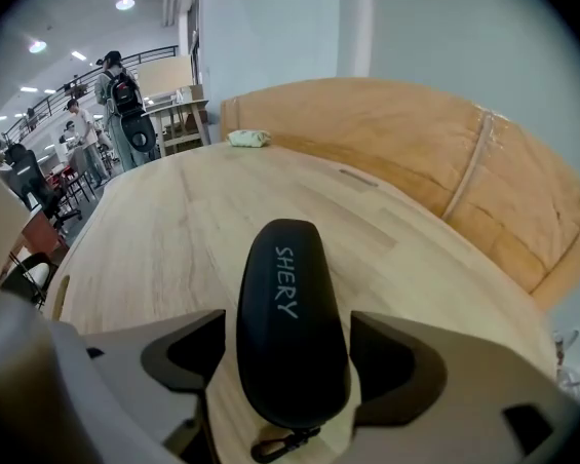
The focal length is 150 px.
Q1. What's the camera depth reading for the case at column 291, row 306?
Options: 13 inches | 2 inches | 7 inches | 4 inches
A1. 4 inches

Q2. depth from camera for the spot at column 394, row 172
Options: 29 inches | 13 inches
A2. 13 inches

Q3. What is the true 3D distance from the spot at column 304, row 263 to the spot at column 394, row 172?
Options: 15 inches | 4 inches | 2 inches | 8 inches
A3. 15 inches

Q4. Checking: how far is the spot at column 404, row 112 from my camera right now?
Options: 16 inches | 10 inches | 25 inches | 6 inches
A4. 10 inches

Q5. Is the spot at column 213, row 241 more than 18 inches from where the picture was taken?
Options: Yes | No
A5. No

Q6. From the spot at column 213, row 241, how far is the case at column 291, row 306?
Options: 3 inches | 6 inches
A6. 6 inches

